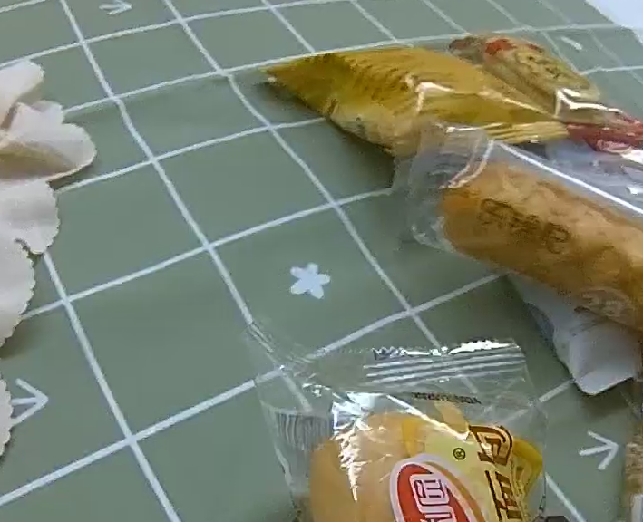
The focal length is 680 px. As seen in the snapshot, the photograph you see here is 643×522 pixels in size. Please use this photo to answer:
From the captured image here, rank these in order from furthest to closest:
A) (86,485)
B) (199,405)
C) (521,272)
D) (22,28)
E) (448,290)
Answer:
1. (22,28)
2. (448,290)
3. (521,272)
4. (199,405)
5. (86,485)

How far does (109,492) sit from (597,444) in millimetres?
150

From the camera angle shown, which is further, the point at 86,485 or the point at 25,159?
the point at 25,159

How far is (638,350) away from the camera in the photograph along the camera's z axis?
214 millimetres

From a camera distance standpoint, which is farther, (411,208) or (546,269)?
(411,208)

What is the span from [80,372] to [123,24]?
0.629ft

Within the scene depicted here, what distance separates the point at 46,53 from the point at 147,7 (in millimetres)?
61

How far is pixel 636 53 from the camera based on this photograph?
0.406 m

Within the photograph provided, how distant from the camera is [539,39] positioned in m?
0.378

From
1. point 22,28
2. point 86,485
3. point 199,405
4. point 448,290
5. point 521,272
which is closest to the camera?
point 86,485

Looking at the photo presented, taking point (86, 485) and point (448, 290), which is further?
point (448, 290)

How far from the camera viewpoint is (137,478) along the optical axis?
0.557 feet

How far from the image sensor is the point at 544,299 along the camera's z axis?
0.227 meters

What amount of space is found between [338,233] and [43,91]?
142 mm

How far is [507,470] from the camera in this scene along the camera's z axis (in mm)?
129

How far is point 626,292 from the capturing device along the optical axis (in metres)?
0.201

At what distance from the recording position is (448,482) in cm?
12.2

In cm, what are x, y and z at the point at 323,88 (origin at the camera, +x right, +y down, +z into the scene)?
(-0.1, -7.0, 27.0)

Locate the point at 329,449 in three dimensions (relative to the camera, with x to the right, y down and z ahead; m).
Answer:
(0.001, 0.037, 0.131)

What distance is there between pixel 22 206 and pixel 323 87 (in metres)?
0.124

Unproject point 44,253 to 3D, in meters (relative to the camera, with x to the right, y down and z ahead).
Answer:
(-0.091, -0.005, 0.211)

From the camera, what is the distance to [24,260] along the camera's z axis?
19.3 centimetres

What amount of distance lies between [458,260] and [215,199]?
9.0 cm
